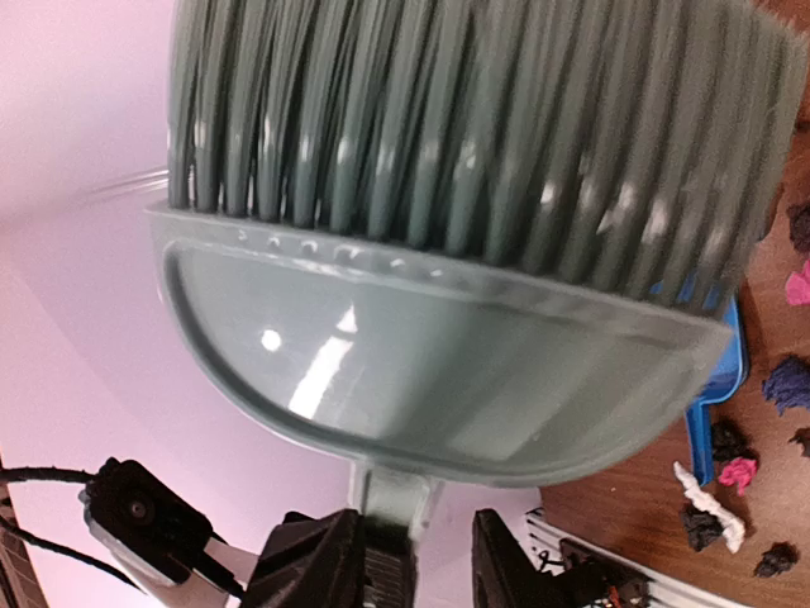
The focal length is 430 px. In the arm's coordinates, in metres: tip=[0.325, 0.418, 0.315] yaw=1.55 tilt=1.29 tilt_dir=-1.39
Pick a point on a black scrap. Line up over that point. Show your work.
Black scrap: pixel (704, 528)
Where the gripper would land: (420, 530)
Error right in the image: about 0.000 m
Error up in the image: about -0.258 m
Image right, in the arm's axes = (cos(yaw), sin(yaw)) = (cos(1.55), sin(1.55)) = (0.021, 1.000)
Image up, in the arm's axes = (-sin(yaw), cos(yaw)) = (-1.000, 0.021)
Move = error right * image right + error up * image up = 0.000 * (0.021, 1.000) + (-0.258) * (-1.000, 0.021) = (0.258, -0.005) m
Goal = tip + move = (0.325, 0.418) + (0.258, -0.005) = (0.583, 0.413) m
Distance to move = sqrt(0.258^2 + (-0.005)^2) = 0.258 m
Already lined up (within 0.02 m)? 0.258 >= 0.02, so no
